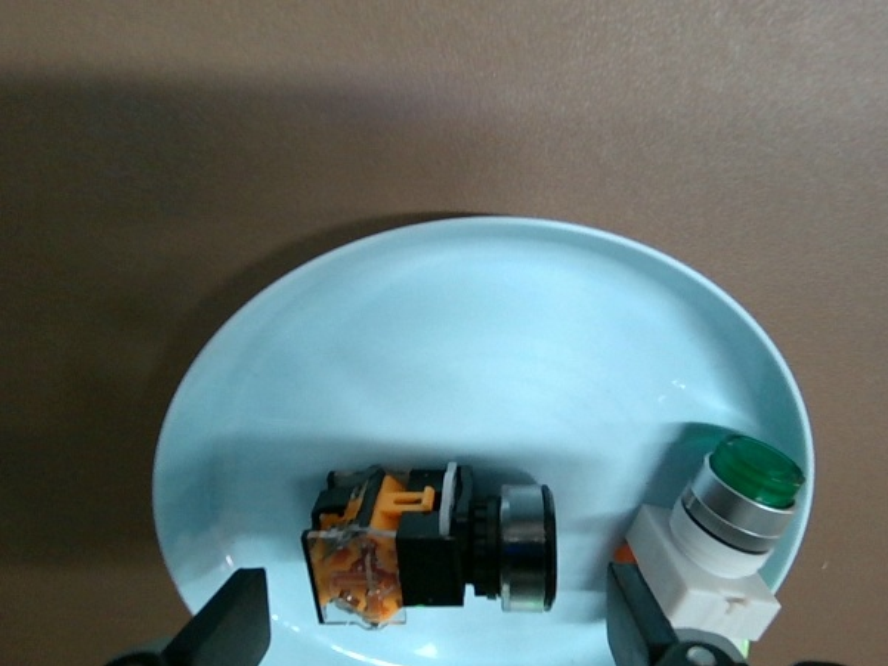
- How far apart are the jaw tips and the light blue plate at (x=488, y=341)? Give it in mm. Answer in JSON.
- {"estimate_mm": 69}
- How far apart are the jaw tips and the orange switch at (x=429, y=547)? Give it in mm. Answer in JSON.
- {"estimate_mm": 22}
